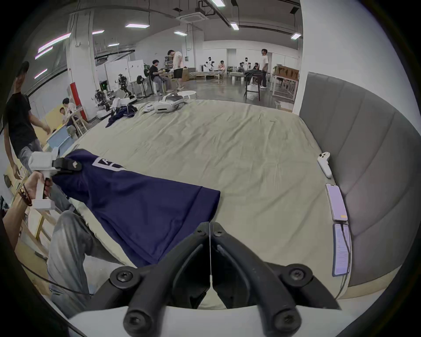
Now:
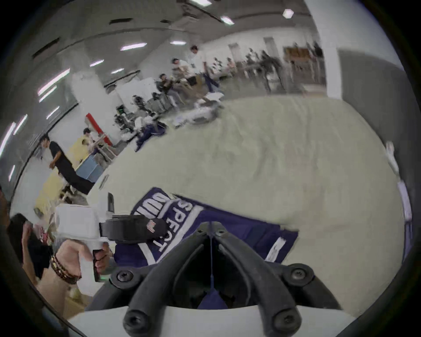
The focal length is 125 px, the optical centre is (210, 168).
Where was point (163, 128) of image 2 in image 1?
[133, 111]
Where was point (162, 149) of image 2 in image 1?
[127, 128]
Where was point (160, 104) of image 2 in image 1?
[142, 89]
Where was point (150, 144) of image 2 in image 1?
[118, 123]
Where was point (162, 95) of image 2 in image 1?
[146, 80]
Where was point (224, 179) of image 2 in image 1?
[158, 152]
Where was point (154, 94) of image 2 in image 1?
[139, 77]
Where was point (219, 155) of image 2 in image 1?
[163, 137]
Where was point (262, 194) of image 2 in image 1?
[178, 164]
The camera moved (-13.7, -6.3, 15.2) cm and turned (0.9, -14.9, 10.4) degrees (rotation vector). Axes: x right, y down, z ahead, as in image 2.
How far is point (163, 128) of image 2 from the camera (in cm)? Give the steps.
Same point in image 1: (133, 111)
Lens distortion: too large to triangulate
Depth ≈ 90.7 cm
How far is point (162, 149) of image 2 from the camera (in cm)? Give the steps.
Same point in image 1: (127, 128)
Lens distortion: too large to triangulate
Depth ≈ 69.3 cm
